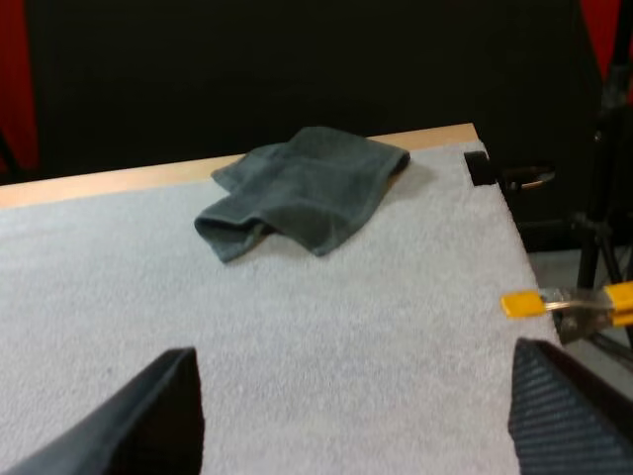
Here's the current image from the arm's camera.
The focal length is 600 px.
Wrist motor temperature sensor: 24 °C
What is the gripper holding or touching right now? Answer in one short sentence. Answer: The gripper doesn't appear to be holding anything.
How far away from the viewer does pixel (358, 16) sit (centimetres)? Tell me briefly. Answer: Estimated at 114.0 cm.
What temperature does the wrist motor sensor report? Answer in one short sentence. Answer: The wrist motor sensor reports 24 °C.
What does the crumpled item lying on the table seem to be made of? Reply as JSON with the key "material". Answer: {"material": "fabric"}
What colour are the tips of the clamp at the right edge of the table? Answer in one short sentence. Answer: The clamp's tips are yellow-orange.
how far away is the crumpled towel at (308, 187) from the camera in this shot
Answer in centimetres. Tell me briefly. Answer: Roughly 70.2 cm.
